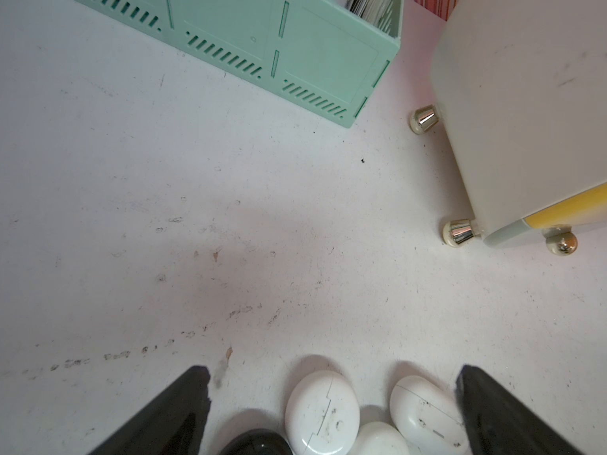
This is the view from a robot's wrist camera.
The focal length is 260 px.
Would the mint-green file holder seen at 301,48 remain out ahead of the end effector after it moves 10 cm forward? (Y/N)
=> Y.
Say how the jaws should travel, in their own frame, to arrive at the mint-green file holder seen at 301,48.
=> 2.4 cm to the left, 11.4 cm up and 17.8 cm forward.
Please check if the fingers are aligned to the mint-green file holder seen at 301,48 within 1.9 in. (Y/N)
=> N.
